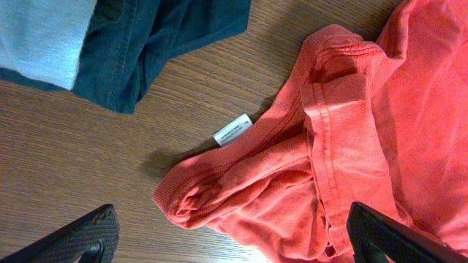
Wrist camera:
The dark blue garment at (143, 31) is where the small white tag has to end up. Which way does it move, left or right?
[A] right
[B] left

[B] left

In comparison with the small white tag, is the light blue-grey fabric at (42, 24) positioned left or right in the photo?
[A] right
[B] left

[B] left

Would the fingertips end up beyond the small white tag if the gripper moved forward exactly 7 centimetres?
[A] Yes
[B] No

[B] No

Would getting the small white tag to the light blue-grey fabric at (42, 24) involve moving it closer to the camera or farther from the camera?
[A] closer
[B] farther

[A] closer

